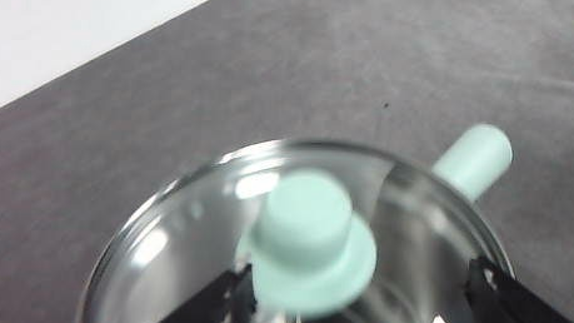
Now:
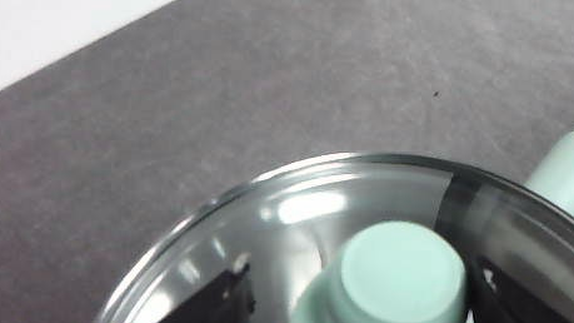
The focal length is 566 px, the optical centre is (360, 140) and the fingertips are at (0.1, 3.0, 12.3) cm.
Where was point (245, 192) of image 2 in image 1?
[208, 172]
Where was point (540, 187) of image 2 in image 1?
[442, 168]
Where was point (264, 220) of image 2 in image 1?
[223, 196]
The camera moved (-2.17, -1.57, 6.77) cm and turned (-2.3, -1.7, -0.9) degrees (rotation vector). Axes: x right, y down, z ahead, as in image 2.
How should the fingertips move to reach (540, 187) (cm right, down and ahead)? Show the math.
Same point in image 1: (442, 168)
Lens distortion: small
Corrected for the turn = (442, 168) rotated by (2.3, 1.7, 0.9) degrees = (459, 147)
Disparity in x = 459 − 540 = -81 px
Pixels from centre = 459 − 360 = 99 px
Depth = (focal length × move right − pixels from centre × move ahead) / disparity = (566 × (-2.17) − 99 × 6.77) / (-81) = (-1228.22 − 670.23) / (-81) = -1898.45 / (-81) = 23.4 cm
Right of the camera = (x − centre x) × depth / focal length = (540 − 360) × 23.4 / 566 = 7.4 cm
Down from the camera = (y − centre y) × depth / focal length = (187 − 140) × 23.4 / 566 = 1.9 cm
Offset = (right, down, depth) − fingertips = (7.4, 1.9, 23.4) − (0.1, 3.0, 12.3) = (7.3, -1.1, 11.1) cm
If I closed now, would that point be between the fingertips? no
